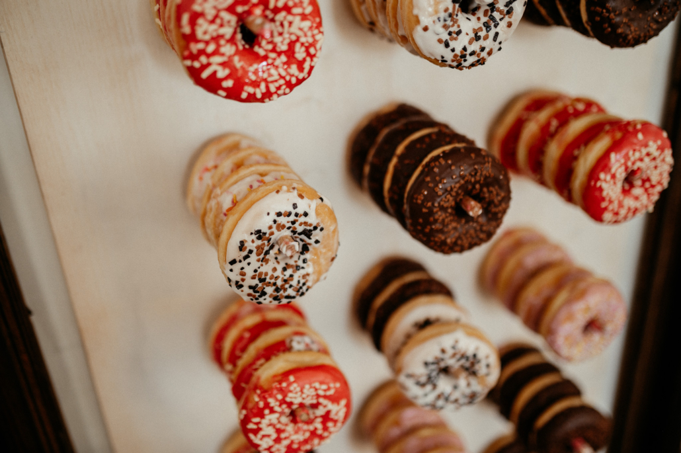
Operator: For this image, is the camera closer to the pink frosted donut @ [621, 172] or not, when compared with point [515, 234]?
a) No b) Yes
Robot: b
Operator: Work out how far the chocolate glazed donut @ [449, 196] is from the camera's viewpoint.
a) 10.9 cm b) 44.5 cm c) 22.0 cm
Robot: b
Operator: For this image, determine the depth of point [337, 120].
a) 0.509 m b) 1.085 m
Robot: a
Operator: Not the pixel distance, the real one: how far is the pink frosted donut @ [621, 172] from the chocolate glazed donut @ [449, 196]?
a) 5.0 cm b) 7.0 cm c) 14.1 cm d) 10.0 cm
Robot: c
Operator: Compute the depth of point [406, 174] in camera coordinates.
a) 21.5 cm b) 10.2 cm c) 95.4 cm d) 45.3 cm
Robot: d
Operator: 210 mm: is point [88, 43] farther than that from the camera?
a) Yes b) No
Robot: a
